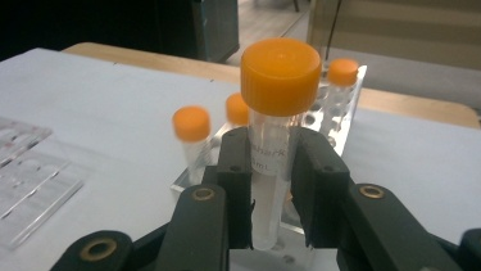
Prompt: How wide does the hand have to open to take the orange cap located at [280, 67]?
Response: 17 mm

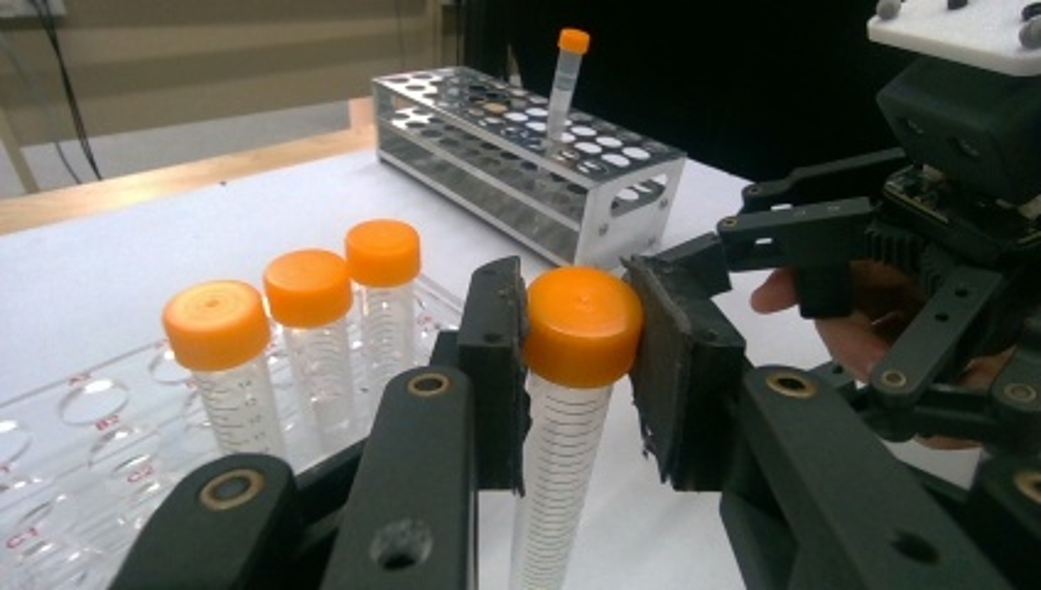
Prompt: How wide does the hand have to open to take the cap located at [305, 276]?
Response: 20 mm

